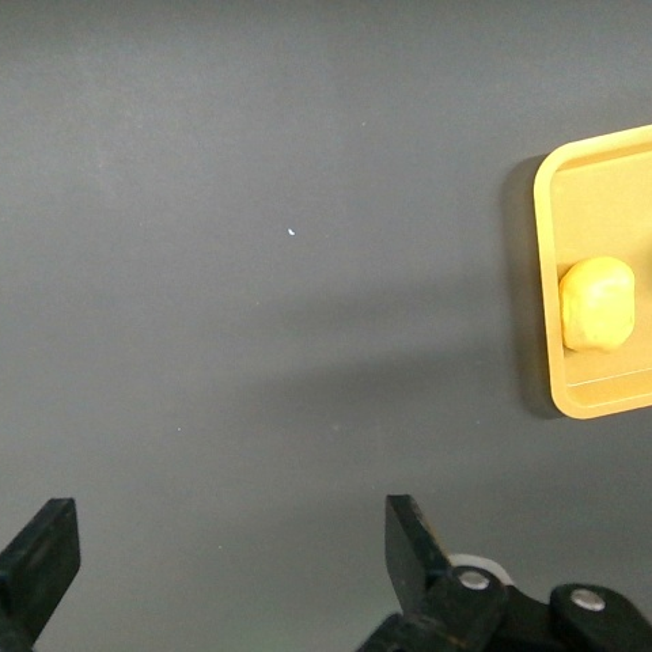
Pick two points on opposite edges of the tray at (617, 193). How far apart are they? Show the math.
Physical span ≈ 26.3 cm
Opposite edges: (615, 133), (615, 412)
Span in pixels = 412 - 133 = 279 px
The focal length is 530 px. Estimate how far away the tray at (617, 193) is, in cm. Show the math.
Depth = focal length · physical span / span in pixels = 530 · 26.3 / 279 = 50.0 cm
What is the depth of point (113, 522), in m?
0.552
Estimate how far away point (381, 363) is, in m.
0.520
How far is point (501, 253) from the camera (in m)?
0.498
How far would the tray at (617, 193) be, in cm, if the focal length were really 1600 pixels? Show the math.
Depth = focal length · physical span / span in pixels = 1600 · 26.3 / 279 = 150.8 cm
